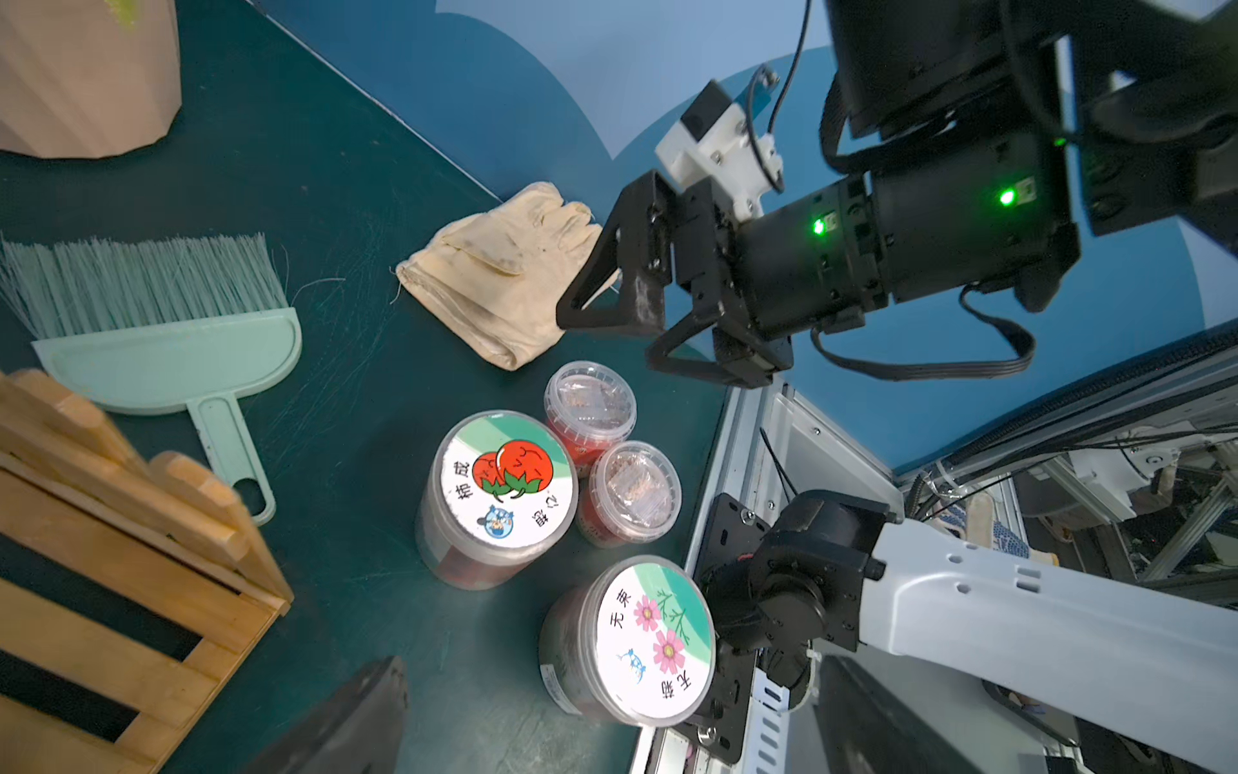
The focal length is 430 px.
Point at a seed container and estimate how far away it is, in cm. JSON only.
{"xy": [589, 403], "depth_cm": 31.2}
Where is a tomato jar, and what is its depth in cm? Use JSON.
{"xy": [508, 484], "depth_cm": 24.0}
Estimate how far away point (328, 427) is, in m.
0.29
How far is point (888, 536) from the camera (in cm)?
26.6
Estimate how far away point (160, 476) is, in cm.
11.7
